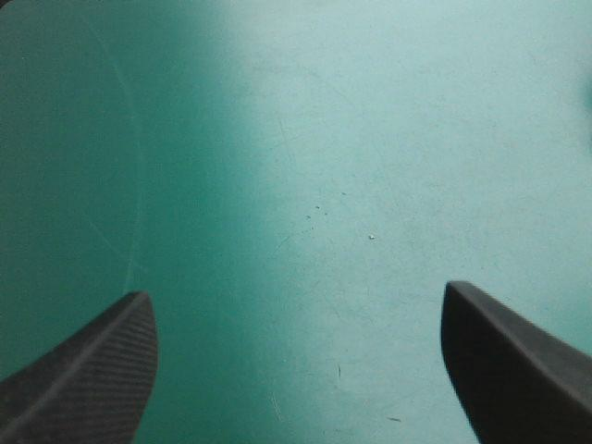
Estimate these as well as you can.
The real-world distance between the spot at pixel column 106, row 16 and the spot at pixel column 278, row 275 is approximately 45.7 centimetres.
The spot at pixel column 71, row 238 is farther from the camera than the spot at pixel column 207, row 358 by 6.6 centimetres.
From the camera, the spot at pixel column 549, row 38 is more distant than the spot at pixel column 82, row 222 by 12.4 centimetres.
The camera is separated from the spot at pixel column 106, row 16 by 63.1 centimetres.
From where the picture was taken, the spot at pixel column 278, row 275 is about 40.9 centimetres away.
In the real scene, the spot at pixel column 260, row 229 and the spot at pixel column 549, row 38 are separated by 43.6 centimetres, point to point.
